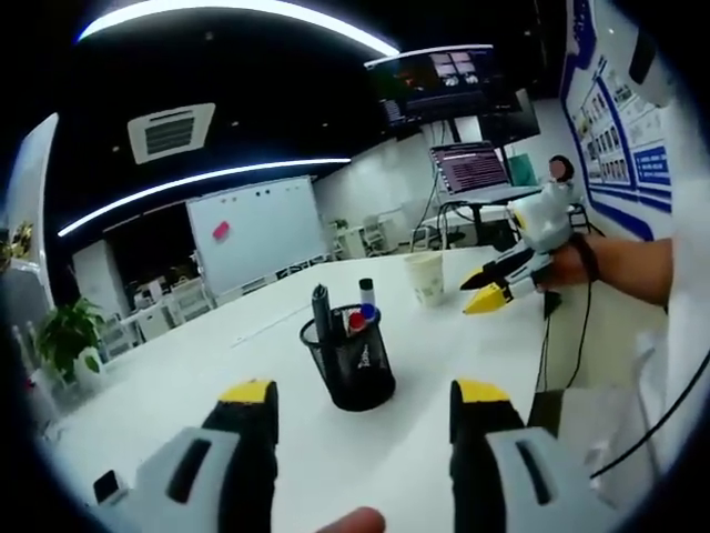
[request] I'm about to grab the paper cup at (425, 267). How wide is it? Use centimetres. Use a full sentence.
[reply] A gripper closing on the paper cup at (425, 267) needs an opening of about 6.0 cm.
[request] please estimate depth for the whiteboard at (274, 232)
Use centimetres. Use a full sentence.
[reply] From where the picture was taken, the whiteboard at (274, 232) is about 141.1 cm away.
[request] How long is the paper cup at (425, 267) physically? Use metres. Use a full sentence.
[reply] The longest measurement of the paper cup at (425, 267) is around 0.105 m.
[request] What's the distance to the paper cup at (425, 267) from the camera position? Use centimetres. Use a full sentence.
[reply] The paper cup at (425, 267) sits 39.5 cm from the camera.
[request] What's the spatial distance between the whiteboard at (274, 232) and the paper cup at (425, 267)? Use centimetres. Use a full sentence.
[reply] The distance separating the whiteboard at (274, 232) and the paper cup at (425, 267) is roughly 124.5 cm.
